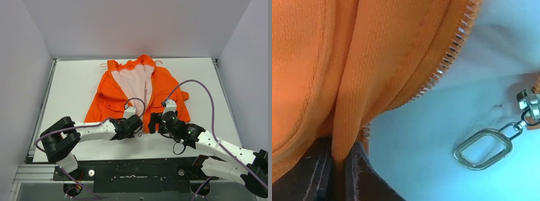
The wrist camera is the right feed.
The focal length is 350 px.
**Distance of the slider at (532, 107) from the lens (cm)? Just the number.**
14.9

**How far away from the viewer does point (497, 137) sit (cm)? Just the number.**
15.8

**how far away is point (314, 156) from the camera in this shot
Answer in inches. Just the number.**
4.4

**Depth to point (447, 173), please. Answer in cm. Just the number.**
16.1

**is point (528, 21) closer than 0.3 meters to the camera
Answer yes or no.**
yes

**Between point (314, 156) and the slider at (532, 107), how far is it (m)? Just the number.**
0.090

